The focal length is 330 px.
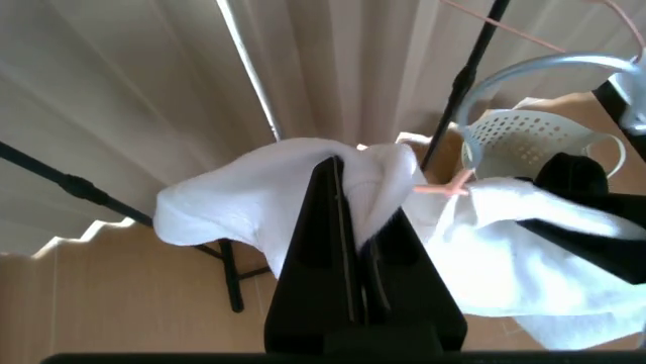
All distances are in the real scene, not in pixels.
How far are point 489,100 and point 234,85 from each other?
1.029 meters

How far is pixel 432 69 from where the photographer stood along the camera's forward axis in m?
1.085

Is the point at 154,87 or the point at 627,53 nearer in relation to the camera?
the point at 154,87

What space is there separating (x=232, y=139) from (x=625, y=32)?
4.590 ft

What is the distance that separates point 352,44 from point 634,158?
1.373 m

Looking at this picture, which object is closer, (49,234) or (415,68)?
(415,68)

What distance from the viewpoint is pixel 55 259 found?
1.451 m

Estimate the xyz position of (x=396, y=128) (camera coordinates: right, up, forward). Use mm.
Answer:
(297, 208, 1290)

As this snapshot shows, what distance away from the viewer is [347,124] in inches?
46.13

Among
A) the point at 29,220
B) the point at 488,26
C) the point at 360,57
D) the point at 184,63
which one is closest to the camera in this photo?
the point at 488,26

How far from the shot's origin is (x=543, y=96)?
4.711 ft

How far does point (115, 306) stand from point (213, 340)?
0.453 metres

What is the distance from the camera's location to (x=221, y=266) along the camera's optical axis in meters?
1.361

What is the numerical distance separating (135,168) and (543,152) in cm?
147.8

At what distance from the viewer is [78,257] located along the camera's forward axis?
56.85 inches

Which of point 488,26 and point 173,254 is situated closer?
point 488,26

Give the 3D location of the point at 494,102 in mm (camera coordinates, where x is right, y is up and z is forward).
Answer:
(723, 330, 1359)

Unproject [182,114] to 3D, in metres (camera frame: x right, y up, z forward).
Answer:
(-0.373, 0.181, 0.880)

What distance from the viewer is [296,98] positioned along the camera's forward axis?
987 mm

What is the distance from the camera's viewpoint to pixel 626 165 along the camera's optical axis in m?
1.367

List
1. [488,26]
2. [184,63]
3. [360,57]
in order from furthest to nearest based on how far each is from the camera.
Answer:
[360,57] → [184,63] → [488,26]

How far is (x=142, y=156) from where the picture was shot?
1008mm

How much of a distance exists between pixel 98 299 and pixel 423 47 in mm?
1571
